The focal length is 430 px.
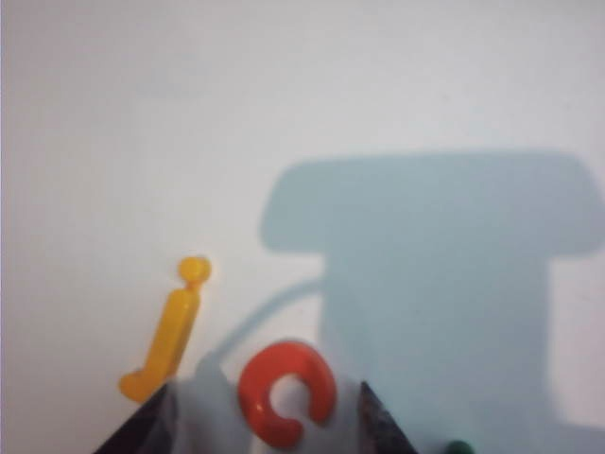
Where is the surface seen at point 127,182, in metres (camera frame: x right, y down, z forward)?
(-0.054, -0.013, 0.129)

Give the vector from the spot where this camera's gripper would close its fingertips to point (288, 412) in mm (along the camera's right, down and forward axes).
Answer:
(4, 8, 9)

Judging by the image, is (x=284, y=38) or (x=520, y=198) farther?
(x=284, y=38)

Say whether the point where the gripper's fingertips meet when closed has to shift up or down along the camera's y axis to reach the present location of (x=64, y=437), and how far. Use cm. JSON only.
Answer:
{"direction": "down", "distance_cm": 2.3}

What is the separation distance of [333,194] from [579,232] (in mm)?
56

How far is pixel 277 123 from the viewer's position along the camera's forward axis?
0.388 feet

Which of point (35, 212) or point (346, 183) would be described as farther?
point (35, 212)

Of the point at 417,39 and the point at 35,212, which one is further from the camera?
the point at 35,212

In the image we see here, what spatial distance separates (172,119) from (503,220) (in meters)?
0.095

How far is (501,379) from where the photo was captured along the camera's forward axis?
94mm

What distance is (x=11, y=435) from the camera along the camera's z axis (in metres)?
0.127

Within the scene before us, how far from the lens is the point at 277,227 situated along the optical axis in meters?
0.114

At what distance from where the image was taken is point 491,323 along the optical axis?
96mm

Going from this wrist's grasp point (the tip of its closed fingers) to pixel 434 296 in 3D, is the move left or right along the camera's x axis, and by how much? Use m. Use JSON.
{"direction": "right", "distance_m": 0.038}

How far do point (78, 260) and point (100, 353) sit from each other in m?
0.028

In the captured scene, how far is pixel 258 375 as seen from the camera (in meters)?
0.105

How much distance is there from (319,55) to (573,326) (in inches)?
3.55

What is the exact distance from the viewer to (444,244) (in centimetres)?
10.1

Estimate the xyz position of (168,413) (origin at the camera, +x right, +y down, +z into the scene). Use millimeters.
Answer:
(-28, 38, 88)

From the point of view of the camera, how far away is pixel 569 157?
0.318ft

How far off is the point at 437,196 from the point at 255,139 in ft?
0.168

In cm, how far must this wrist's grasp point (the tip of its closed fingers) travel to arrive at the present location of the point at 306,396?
1.3

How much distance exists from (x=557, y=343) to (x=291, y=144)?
78 millimetres

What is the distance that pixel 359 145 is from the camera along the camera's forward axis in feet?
0.363

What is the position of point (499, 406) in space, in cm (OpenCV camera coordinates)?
(4.1, 3.9, 9.3)
